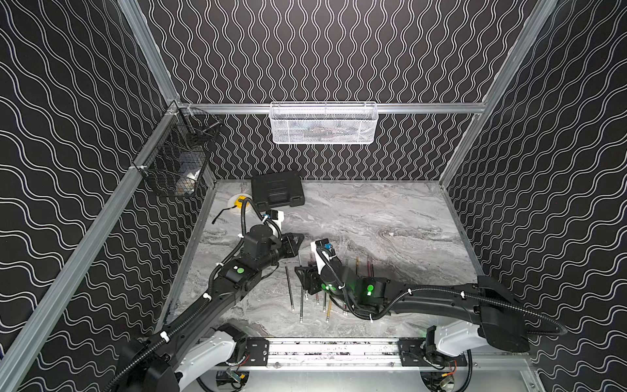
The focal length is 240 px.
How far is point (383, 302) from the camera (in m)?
0.53
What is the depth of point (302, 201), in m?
1.10
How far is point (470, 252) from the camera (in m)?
1.04
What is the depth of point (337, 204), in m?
1.15
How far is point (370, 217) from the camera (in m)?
1.10
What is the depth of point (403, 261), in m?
0.96
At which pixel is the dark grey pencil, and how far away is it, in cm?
(289, 285), 89.1 cm
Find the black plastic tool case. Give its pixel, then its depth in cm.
(282, 188), 114.1 cm
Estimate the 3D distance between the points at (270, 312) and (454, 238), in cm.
79.7
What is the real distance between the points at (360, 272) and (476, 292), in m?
0.50
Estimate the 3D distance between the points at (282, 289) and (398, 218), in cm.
58.9
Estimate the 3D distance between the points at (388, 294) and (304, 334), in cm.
39.7
